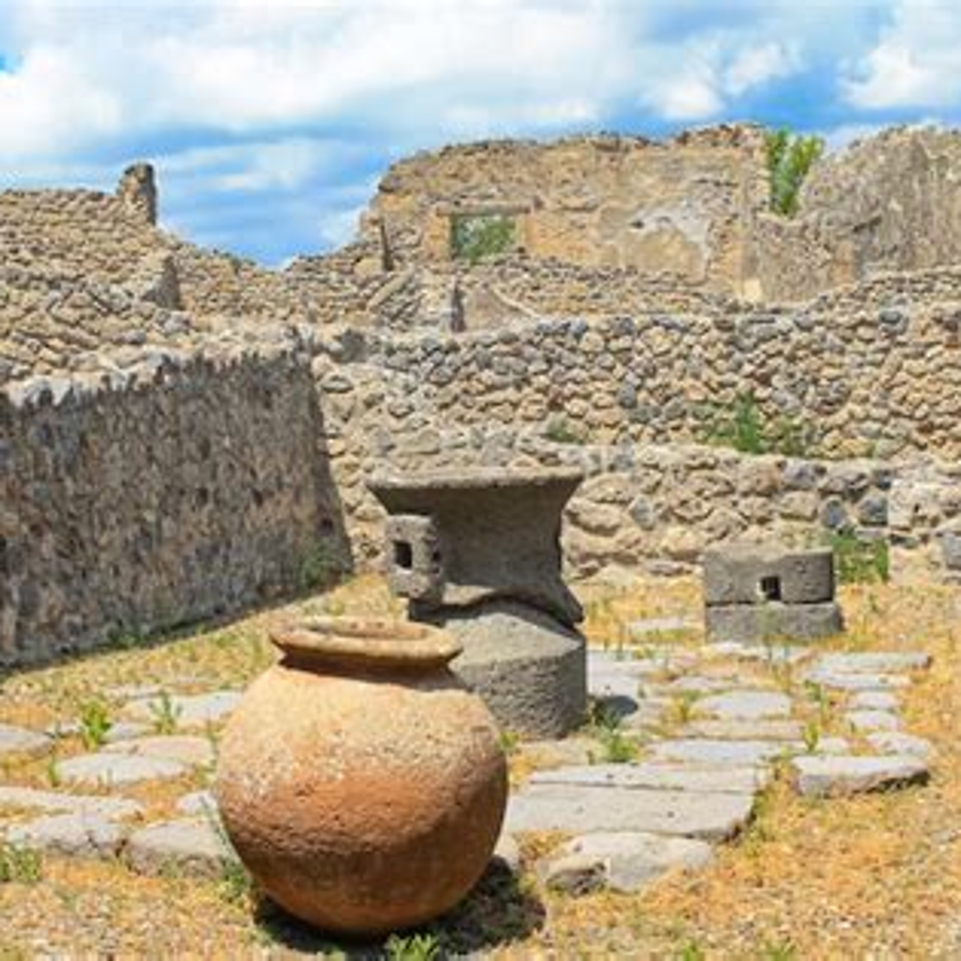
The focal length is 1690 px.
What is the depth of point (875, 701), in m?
8.031
